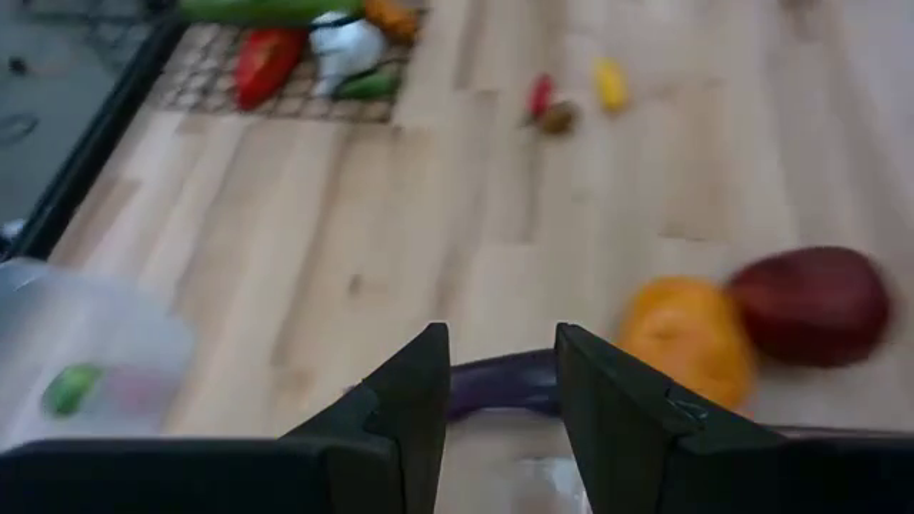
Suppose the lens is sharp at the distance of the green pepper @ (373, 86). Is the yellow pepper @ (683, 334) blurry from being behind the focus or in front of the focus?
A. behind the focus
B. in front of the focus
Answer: B. in front of the focus
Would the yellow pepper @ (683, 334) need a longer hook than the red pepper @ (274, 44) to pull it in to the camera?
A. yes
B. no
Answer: B. no
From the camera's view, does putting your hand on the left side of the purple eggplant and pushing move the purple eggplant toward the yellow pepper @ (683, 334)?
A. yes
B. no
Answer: A. yes
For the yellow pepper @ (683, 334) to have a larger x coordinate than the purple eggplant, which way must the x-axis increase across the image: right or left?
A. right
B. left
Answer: A. right
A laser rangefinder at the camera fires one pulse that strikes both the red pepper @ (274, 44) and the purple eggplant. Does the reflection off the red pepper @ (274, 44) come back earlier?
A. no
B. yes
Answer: A. no
